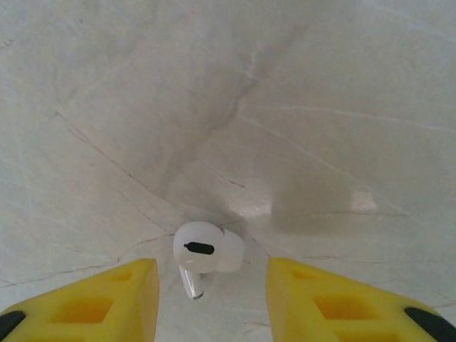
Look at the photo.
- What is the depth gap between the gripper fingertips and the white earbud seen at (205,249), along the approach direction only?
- 0.9 centimeters
